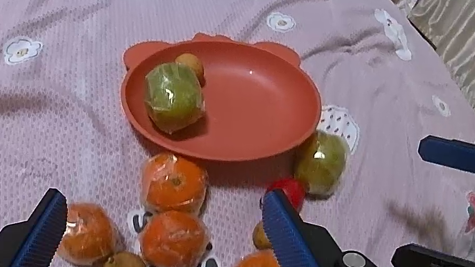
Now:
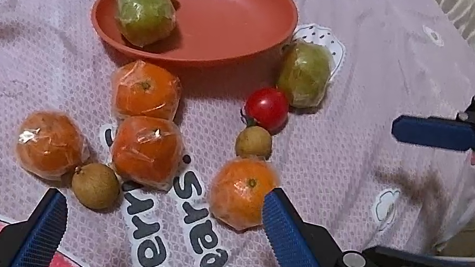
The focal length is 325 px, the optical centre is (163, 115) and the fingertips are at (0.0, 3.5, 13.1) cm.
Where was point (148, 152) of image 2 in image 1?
[178, 249]
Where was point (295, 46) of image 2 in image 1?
[315, 137]
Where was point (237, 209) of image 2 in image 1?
out of view
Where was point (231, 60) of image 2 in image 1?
[257, 159]
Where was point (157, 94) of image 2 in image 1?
[187, 190]
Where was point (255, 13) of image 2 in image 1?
[280, 100]
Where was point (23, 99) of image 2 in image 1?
[53, 181]
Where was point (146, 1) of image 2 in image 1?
[178, 89]
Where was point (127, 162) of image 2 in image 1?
[157, 256]
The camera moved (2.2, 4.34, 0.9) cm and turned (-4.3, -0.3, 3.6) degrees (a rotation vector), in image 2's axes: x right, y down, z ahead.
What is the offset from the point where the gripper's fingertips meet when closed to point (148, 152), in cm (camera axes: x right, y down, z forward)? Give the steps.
Match in image 1: (178, 249)
Lens distortion: too large to triangulate
Estimated depth ≈ 17.2 cm
Right of the camera = (x − centre x) × depth / focal length = (148 − 163) × 17.2 / 325 = -0.8 cm
Down from the camera = (y − centre y) × depth / focal length = (152 − 115) × 17.2 / 325 = 2.0 cm
Offset = (right, down, depth) − fingertips = (-0.8, 2.0, 17.2) − (0.0, 3.5, 13.1) = (-0.8, -1.5, 4.1) cm
Between the fingers? no
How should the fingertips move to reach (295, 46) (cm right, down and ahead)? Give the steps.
Match in image 1: (315, 137)
Lens distortion: too large to triangulate
Estimated depth ≈ 22.0 cm
Right of the camera ≈ 9.6 cm
Down from the camera ≈ -5.0 cm
Offset = (right, down, depth) − fingertips = (9.6, -5.0, 22.0) − (0.0, 3.5, 13.1) = (9.6, -8.5, 8.9) cm
Between the fingers? no
